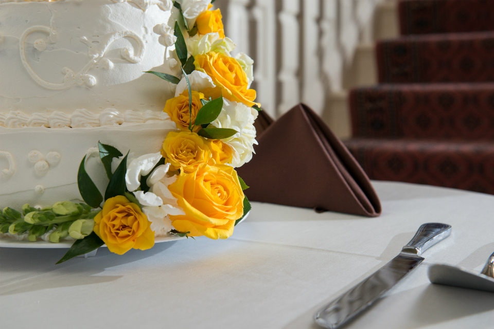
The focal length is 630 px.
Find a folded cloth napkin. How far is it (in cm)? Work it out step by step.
Location: (307, 167)
Endpoints: (258, 145), (380, 202)
Size in pixels = sqrt((380 - 258)^2 + (202 - 145)^2) = 135 px
Actual size: about 18.5 cm
Depth = focal length * actual size / size in pixels = 630 * 18.5 / 135 = 86.3 cm
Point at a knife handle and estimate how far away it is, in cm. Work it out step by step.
Location: (427, 237)
Endpoints: (402, 252), (450, 225)
Size in pixels = sqrt((450 - 402)^2 + (252 - 225)^2) = 55 px
Actual size: about 5.9 cm
Depth = focal length * actual size / size in pixels = 630 * 5.9 / 55 = 67.6 cm
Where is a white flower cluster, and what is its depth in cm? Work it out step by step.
Location: (156, 193)
Endpoints: (138, 157), (169, 230)
Size in pixels = sqrt((169 - 138)^2 + (230 - 157)^2) = 79 px
Actual size: about 7.7 cm
Depth = focal length * actual size / size in pixels = 630 * 7.7 / 79 = 61.4 cm
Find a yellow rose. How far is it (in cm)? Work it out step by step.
Location: (208, 201)
Endpoints: (195, 236), (222, 164)
Size in pixels = sqrt((222 - 195)^2 + (236 - 164)^2) = 77 px
Actual size: about 7.5 cm
Depth = focal length * actual size / size in pixels = 630 * 7.5 / 77 = 61.4 cm
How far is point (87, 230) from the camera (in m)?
0.609
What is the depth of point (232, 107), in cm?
66.8
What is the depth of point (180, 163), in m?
0.630
